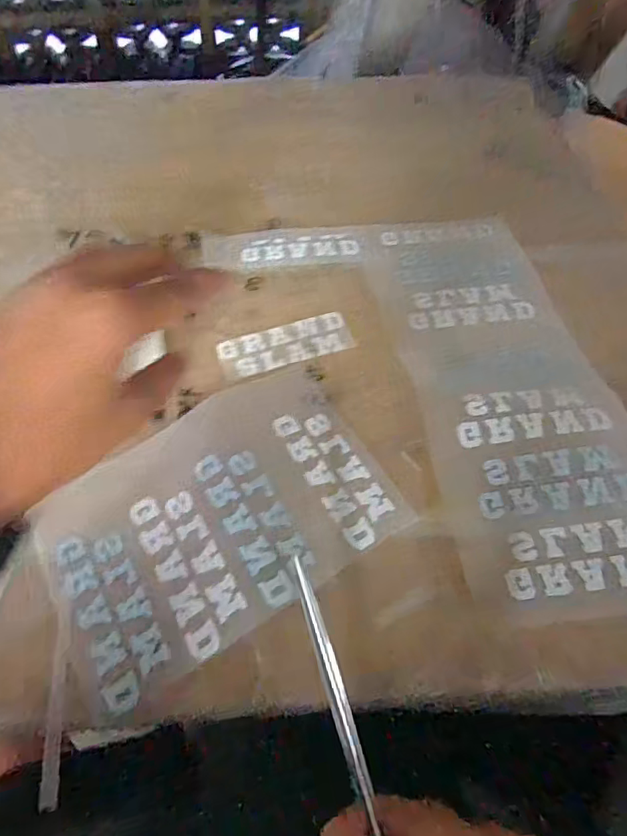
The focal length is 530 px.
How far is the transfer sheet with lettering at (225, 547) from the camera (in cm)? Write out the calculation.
Edge pixels: (50, 712), (386, 476)
True size ≈ 22.0 cm
Apparent size = √((386 - 50)² + (712 - 476)²) = 411 px
Depth = focal length · true size / apparent size = 530 · 22.0 / 411 = 28.4 cm
